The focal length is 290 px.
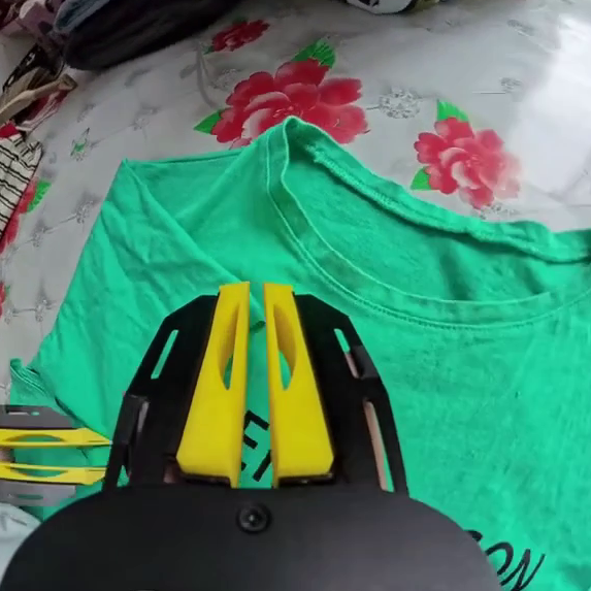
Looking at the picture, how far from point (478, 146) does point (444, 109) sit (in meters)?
0.042

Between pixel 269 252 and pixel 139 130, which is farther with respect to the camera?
pixel 139 130

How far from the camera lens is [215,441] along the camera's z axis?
6.2 cm

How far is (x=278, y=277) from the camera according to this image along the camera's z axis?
193 mm

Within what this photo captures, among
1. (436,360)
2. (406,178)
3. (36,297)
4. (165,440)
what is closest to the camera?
(165,440)

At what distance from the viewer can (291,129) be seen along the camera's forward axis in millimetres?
188

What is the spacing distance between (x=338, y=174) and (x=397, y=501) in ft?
0.637

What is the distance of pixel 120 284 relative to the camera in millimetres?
217

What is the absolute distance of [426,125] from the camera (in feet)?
0.627

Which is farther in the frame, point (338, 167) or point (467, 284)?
point (338, 167)

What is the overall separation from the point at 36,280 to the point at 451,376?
45.9 cm

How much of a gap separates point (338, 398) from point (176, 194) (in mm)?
230

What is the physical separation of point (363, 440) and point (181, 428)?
45 mm

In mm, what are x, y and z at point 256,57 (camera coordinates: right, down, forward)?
(-31, -262, 253)

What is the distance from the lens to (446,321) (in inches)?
6.27

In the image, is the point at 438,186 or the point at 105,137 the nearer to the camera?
the point at 438,186

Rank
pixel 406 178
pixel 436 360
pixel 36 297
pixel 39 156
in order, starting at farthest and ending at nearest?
pixel 39 156 → pixel 36 297 → pixel 406 178 → pixel 436 360

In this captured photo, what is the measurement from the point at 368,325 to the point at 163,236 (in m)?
0.164

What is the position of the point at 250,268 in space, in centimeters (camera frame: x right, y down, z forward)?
(-3.1, -1.9, 19.8)

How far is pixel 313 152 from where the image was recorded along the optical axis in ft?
0.658

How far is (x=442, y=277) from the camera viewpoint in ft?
0.552

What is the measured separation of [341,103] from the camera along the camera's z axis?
0.213 m

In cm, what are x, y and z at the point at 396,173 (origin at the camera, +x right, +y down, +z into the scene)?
(7.4, -8.4, 19.1)
